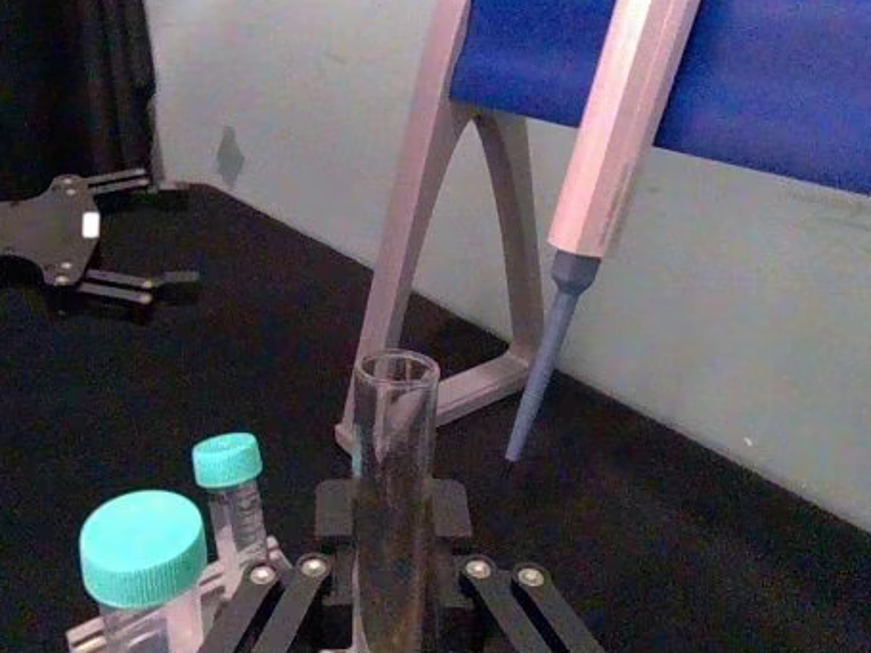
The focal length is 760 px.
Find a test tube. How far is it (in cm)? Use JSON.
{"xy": [401, 456], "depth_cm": 14.1}
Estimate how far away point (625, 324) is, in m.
0.480
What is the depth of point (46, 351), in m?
0.556
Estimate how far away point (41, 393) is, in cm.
50.3
